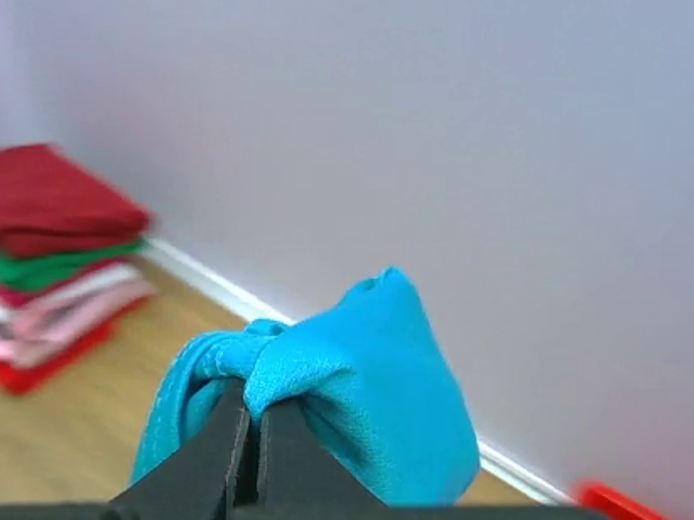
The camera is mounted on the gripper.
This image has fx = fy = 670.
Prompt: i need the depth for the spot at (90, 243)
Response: 752mm

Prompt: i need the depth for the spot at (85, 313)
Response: 791mm

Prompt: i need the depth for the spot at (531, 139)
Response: 535mm

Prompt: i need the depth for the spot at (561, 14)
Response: 474mm

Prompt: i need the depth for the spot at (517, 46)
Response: 502mm

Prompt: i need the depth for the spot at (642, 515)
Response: 626mm

